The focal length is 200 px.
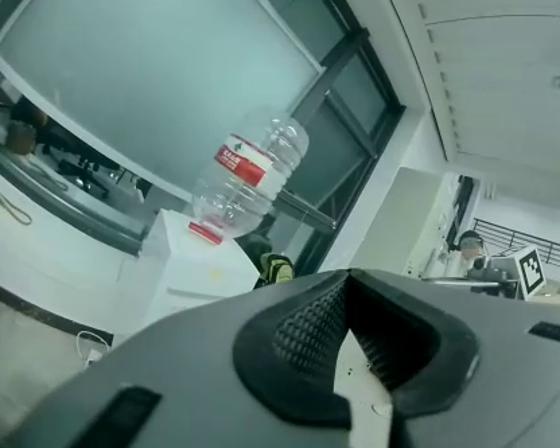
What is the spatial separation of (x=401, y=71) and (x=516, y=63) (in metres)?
1.033

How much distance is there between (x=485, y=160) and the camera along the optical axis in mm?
1732

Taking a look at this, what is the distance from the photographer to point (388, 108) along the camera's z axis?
168.5 centimetres

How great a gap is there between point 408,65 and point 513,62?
0.936m

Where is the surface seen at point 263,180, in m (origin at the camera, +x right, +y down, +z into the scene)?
(-0.053, -0.126, 0.612)

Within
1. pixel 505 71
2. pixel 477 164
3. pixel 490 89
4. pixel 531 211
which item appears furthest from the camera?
pixel 531 211

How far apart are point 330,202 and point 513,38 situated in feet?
6.947

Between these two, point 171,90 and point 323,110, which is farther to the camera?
point 323,110

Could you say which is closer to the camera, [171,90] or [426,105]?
[171,90]

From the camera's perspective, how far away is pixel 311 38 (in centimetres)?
108.7

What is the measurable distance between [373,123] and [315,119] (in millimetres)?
790

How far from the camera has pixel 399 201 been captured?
142.7 centimetres

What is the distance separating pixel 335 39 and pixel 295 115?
2.632 ft

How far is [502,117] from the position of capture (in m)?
1.055

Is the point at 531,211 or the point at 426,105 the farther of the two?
the point at 531,211

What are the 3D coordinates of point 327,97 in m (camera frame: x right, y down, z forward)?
(0.296, -0.877, 1.213)

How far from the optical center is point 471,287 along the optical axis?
0.185 m

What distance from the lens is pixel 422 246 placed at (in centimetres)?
131.8

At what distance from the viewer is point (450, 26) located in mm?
716

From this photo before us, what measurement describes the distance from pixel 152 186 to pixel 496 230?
28.856 ft

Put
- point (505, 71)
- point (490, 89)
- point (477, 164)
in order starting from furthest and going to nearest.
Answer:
point (477, 164) → point (490, 89) → point (505, 71)

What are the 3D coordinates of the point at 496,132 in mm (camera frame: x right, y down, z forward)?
(2340, -907, 1266)

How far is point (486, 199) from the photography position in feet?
16.591
